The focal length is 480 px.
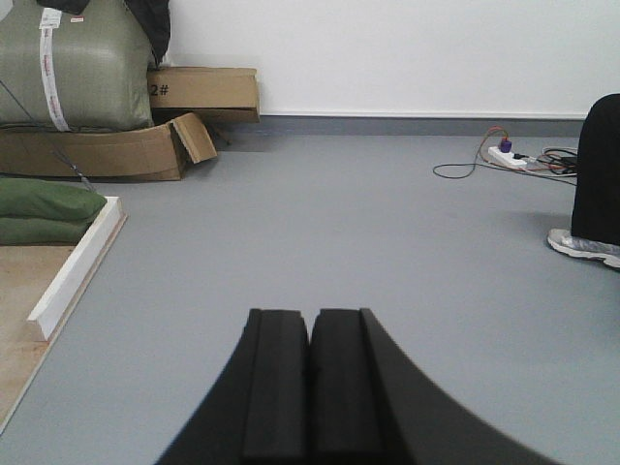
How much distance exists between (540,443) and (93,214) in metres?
1.49

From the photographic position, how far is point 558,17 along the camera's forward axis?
90.05 inches

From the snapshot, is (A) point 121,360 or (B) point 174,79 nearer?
(A) point 121,360

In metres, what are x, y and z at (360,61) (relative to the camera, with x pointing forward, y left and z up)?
(2.409, -0.258, 0.773)

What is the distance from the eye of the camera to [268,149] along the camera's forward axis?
2.45 m

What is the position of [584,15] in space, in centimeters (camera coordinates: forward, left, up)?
(228.5, -130.4, 94.7)

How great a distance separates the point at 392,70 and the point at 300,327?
8.103ft

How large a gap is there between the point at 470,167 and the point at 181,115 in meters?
1.37

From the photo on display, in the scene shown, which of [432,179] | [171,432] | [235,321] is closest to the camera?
[171,432]

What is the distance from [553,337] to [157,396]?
108.2cm

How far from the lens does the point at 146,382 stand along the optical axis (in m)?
1.21

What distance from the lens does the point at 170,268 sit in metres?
1.60

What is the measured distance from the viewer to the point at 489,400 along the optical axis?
1.18 m

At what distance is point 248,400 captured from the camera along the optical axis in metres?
0.10

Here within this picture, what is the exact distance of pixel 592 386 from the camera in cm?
122.4

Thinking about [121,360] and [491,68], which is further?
[491,68]

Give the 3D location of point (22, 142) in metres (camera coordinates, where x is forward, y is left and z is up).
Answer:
(1.985, 1.178, 0.299)

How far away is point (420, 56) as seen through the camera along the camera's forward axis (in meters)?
2.39

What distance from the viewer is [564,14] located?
2279 mm

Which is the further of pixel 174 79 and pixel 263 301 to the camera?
pixel 174 79

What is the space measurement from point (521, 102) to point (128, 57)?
76.45 inches

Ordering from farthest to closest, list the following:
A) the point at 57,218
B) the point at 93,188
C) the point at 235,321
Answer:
the point at 93,188 → the point at 57,218 → the point at 235,321

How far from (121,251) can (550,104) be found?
223.3 cm
